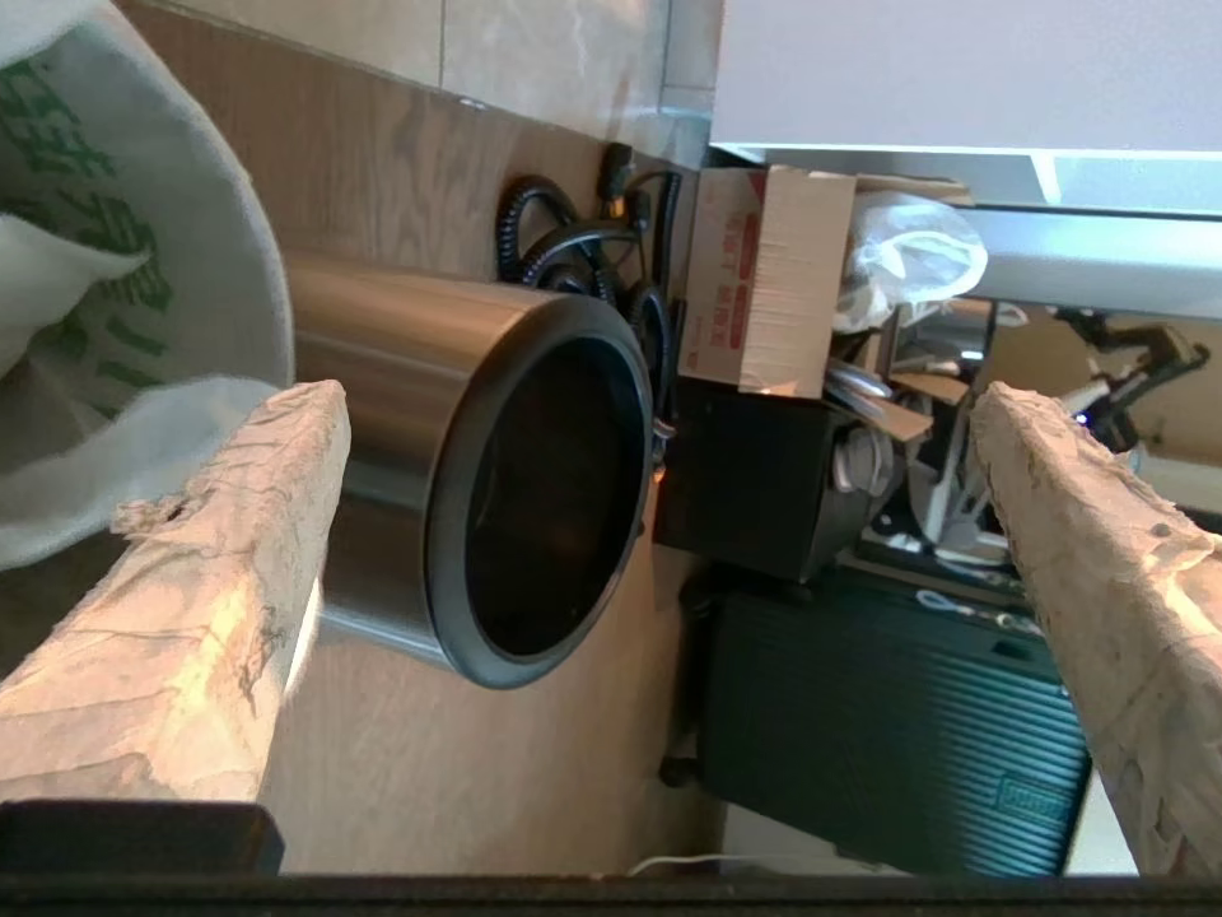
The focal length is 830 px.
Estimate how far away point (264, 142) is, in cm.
58.1
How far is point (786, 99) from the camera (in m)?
0.930
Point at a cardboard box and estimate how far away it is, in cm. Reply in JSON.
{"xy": [775, 214], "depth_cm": 110.5}
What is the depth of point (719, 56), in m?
1.016
